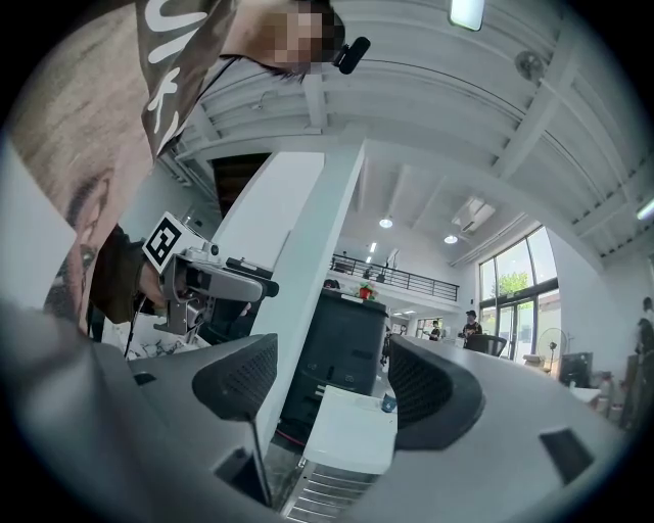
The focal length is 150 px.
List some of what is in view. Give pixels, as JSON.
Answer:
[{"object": "cup", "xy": [389, 403]}, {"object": "sink", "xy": [352, 429]}]

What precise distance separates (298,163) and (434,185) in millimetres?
5463

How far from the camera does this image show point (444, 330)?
587.2cm

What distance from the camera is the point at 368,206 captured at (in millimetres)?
7105

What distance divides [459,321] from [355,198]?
287.91 inches

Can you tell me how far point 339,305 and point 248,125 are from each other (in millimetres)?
2336

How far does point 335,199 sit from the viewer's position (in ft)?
2.823

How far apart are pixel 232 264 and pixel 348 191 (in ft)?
3.204

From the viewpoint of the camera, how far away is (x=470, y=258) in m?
5.376

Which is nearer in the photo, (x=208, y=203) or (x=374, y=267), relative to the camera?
(x=208, y=203)

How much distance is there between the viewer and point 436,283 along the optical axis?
20.764 ft

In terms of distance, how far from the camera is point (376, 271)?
24.231ft

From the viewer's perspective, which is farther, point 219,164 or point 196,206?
point 196,206

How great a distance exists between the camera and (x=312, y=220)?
2.698ft

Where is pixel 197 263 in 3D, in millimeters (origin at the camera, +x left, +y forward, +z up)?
(173, 168, -4)

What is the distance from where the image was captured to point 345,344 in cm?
83.6

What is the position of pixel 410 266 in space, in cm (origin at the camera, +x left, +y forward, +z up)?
(-387.5, 680.8, -30.5)

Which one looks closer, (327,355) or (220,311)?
(220,311)
